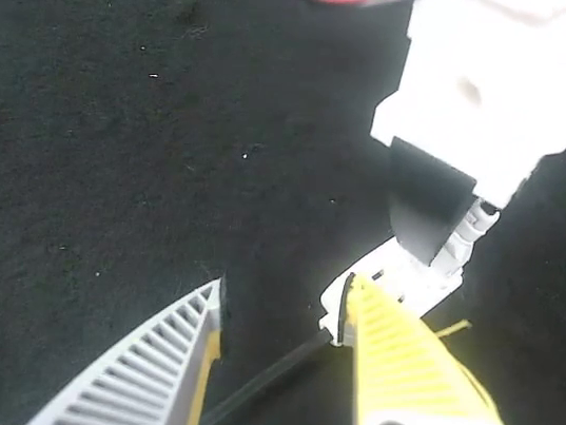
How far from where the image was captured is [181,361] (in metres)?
0.09

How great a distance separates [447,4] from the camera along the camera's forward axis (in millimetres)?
101

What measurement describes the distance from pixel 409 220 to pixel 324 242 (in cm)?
6.5

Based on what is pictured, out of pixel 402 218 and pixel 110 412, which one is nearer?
pixel 110 412

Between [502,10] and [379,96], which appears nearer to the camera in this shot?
[502,10]

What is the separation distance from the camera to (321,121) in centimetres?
24.3

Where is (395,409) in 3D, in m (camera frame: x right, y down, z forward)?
(0.019, 0.033, 0.082)

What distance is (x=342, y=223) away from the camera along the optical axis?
215 mm

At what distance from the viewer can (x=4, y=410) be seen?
0.512 ft

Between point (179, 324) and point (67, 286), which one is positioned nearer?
point (179, 324)

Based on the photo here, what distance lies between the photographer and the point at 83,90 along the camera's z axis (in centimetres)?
22.8

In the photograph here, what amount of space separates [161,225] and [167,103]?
2.66 inches

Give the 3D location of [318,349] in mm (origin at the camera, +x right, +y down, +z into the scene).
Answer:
(14, 52, 185)

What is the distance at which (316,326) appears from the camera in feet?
0.62

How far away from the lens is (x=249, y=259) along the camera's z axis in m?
0.20

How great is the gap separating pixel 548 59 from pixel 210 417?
0.14 m

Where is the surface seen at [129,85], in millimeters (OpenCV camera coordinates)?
(-76, -62, 234)

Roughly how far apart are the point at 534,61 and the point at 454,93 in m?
0.02

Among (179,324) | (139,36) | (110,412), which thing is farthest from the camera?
(139,36)

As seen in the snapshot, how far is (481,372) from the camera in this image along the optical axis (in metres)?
0.19

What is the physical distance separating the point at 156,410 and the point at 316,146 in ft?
0.56

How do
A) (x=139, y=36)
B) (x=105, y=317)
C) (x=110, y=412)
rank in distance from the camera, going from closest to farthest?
(x=110, y=412), (x=105, y=317), (x=139, y=36)

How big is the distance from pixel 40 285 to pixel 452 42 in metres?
0.16
